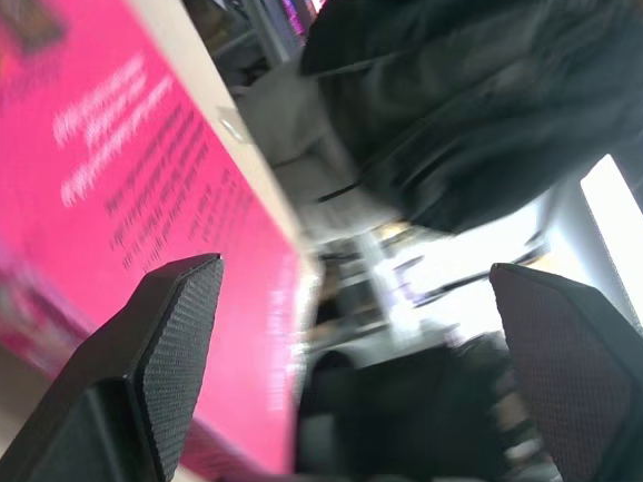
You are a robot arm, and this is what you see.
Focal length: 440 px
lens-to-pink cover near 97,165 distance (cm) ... 14.3
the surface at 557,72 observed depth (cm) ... 65.0
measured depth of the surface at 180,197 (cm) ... 18.4
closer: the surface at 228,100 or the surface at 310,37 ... surface at 228,100
